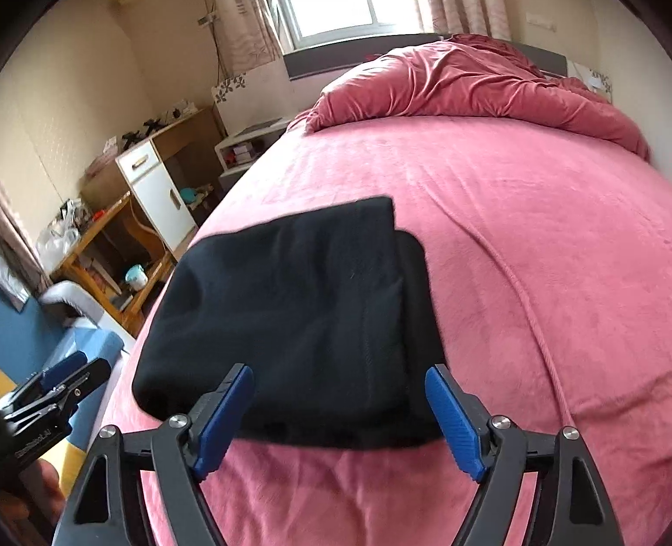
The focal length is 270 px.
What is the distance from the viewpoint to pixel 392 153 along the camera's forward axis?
59.6 centimetres

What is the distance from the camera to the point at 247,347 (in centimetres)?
20.1

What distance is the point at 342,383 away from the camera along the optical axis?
6.41 inches

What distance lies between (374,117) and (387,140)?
33.6 centimetres

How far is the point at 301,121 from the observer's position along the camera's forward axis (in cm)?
122.7

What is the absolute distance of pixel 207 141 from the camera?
177.0cm

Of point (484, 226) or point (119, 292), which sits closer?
point (484, 226)

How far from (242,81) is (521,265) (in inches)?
76.33

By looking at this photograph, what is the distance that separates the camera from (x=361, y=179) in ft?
1.692

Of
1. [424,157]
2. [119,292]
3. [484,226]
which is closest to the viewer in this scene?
[484,226]

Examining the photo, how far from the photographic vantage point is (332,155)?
0.666 meters

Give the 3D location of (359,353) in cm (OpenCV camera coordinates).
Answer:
(1.5, 5.4, 17.5)

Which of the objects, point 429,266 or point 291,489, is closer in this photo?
point 291,489

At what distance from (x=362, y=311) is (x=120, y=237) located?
5.001 feet

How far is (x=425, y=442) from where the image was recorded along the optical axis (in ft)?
0.583

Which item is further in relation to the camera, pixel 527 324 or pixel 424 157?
pixel 424 157

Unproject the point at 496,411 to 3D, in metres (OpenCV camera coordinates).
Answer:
(0.130, 0.110, 0.170)

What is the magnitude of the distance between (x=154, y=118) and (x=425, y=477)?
2579 mm

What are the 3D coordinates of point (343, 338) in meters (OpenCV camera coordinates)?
(0.006, 0.046, 0.188)

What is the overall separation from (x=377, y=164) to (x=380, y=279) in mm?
427

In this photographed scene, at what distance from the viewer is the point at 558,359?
0.582 feet

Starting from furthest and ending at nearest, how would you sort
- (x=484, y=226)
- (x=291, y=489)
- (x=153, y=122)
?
(x=153, y=122) > (x=484, y=226) > (x=291, y=489)

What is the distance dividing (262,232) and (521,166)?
21.60 inches
